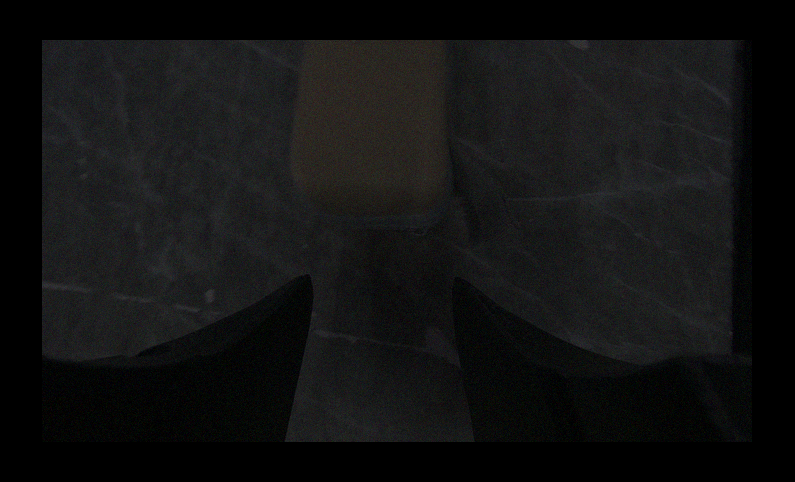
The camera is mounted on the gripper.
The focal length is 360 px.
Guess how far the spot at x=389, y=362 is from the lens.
Approximately 17.9 cm.
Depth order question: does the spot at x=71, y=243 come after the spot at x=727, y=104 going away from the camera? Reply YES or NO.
YES
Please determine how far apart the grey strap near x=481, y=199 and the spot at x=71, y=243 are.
I'd say 24.5 cm.
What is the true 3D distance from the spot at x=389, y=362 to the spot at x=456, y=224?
7.7 cm
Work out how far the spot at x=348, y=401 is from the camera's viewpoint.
The camera is 17.8 cm from the spot at x=348, y=401.
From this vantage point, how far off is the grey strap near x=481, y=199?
Depth: 17.1 cm.
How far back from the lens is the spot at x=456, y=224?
Looks like 18.6 cm.
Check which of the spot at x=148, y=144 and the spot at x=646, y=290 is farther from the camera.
The spot at x=148, y=144 is farther.
